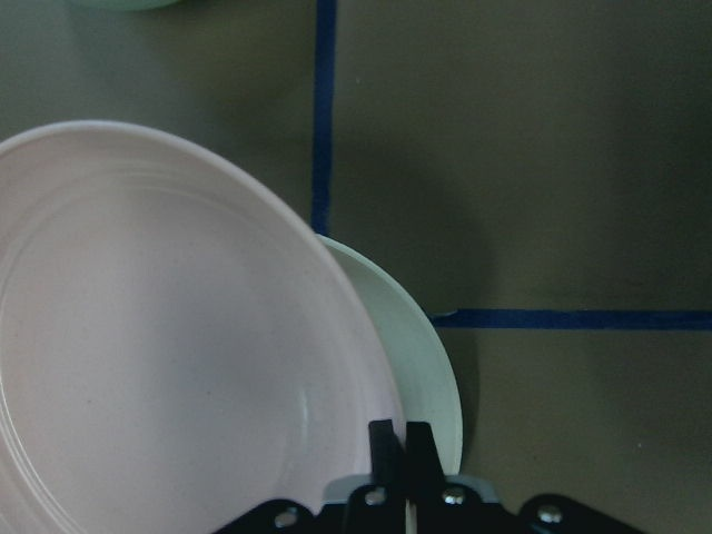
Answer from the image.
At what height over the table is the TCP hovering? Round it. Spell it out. eleven centimetres
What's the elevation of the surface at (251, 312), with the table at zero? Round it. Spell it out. nine centimetres
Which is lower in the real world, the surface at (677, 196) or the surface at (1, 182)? the surface at (677, 196)
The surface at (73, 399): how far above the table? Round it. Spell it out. eight centimetres
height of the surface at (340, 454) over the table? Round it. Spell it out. nine centimetres
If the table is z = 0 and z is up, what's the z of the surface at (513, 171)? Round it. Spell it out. zero centimetres
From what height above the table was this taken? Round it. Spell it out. twenty-six centimetres
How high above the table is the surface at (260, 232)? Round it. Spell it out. nine centimetres
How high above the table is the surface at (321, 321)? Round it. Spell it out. nine centimetres
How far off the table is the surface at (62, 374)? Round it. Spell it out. eight centimetres
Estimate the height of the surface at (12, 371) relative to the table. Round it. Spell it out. eight centimetres
